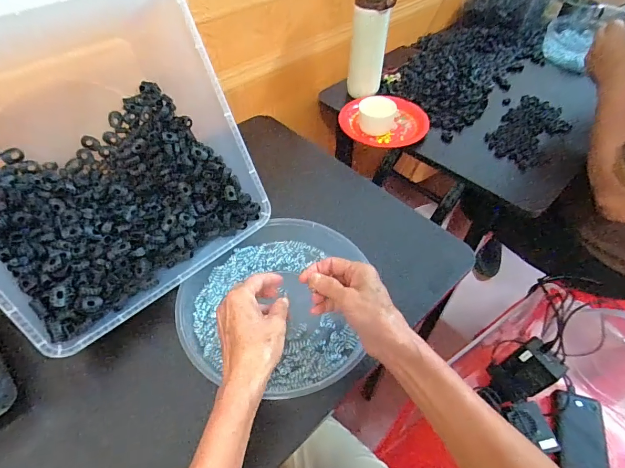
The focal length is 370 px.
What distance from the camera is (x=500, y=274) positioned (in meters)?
1.332

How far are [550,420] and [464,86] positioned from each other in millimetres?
650

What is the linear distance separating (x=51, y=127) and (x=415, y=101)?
0.646 m

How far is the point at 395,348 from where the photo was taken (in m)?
0.340

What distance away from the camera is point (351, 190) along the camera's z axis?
27.20 inches

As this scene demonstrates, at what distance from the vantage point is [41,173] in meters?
0.455

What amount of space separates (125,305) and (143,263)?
55 millimetres

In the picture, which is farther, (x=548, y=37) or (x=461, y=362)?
(x=548, y=37)

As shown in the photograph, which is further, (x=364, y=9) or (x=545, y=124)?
(x=545, y=124)

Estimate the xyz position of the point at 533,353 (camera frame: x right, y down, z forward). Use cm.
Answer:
(38.4, 20.8, 64.8)

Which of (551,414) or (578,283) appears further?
(578,283)

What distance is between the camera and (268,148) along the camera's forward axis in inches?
30.05

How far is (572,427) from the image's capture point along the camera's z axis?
0.616m

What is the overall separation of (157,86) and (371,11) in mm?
396

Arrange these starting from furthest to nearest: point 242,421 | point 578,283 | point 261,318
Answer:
point 578,283, point 261,318, point 242,421

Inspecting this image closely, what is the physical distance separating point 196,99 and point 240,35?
0.250 m

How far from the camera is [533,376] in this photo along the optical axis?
64.7 centimetres

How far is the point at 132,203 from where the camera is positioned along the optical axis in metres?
0.490

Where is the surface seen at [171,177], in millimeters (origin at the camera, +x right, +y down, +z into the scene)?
(-191, -77, 505)

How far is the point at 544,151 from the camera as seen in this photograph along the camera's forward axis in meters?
0.671

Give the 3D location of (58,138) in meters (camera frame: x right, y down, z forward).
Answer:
(-0.399, -0.150, 0.585)

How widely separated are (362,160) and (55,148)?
63.3 cm

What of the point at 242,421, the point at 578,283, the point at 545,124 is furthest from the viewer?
the point at 578,283
